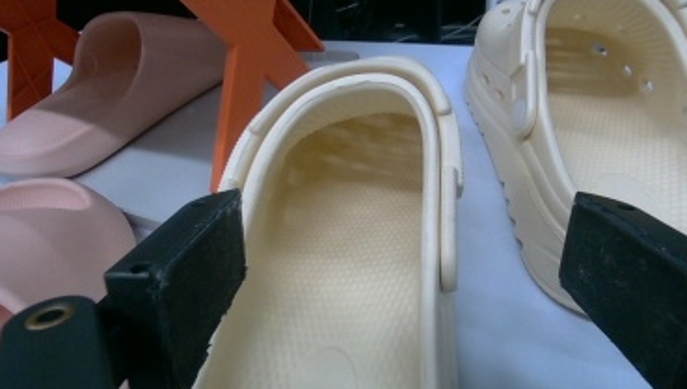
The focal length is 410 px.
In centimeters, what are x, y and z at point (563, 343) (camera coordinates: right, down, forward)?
(9.1, 6.2, 16.3)

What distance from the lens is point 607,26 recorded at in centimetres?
23.6

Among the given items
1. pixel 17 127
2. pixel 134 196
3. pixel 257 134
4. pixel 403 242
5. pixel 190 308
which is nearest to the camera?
pixel 190 308

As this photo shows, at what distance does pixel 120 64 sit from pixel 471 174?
0.342 meters

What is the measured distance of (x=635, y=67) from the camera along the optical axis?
245mm

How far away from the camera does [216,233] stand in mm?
83

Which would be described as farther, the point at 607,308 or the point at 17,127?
the point at 17,127

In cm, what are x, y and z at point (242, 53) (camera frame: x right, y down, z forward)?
(-6.1, -8.6, 24.8)

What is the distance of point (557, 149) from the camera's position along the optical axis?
175 millimetres

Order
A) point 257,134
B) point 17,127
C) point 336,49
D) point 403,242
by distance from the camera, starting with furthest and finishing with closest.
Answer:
point 336,49 > point 17,127 > point 403,242 > point 257,134

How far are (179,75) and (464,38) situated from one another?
1.838 meters

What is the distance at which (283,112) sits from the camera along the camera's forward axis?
0.156 metres

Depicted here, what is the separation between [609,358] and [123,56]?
0.435 m

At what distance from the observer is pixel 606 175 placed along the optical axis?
0.191 m

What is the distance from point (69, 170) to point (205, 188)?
0.111 m

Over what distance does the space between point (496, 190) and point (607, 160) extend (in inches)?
2.39

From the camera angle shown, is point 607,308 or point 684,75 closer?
point 607,308

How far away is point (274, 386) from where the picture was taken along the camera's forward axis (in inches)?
5.49

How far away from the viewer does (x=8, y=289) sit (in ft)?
0.485

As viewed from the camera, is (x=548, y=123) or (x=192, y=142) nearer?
(x=548, y=123)

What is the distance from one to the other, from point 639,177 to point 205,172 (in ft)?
0.870

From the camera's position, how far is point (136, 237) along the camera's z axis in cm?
25.8

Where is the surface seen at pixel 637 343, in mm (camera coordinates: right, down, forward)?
(55, 28, 73)
